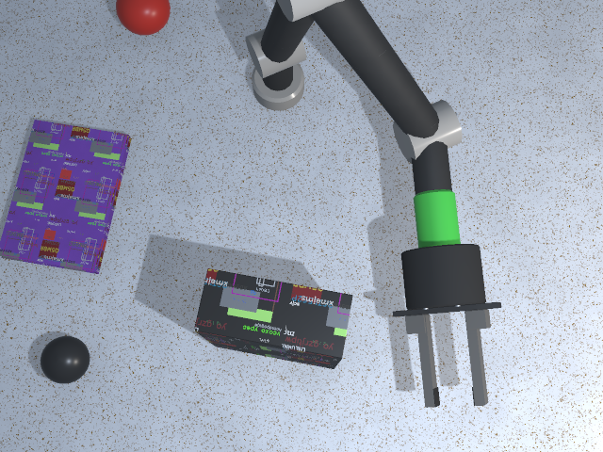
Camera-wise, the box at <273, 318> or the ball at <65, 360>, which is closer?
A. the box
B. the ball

A. the box

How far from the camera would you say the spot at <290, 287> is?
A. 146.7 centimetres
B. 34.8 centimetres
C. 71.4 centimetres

C. 71.4 centimetres

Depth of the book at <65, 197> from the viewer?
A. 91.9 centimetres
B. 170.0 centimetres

A. 91.9 centimetres

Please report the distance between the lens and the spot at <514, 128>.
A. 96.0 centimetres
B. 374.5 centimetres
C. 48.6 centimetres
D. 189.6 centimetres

A. 96.0 centimetres

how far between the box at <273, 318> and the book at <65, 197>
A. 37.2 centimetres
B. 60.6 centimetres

A. 37.2 centimetres

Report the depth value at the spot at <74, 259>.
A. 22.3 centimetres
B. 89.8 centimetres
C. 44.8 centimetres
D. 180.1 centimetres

B. 89.8 centimetres

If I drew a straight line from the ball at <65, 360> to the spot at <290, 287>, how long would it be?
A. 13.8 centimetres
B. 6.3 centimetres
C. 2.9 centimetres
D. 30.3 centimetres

D. 30.3 centimetres

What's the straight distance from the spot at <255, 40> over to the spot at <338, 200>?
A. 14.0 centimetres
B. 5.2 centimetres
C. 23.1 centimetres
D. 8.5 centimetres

C. 23.1 centimetres

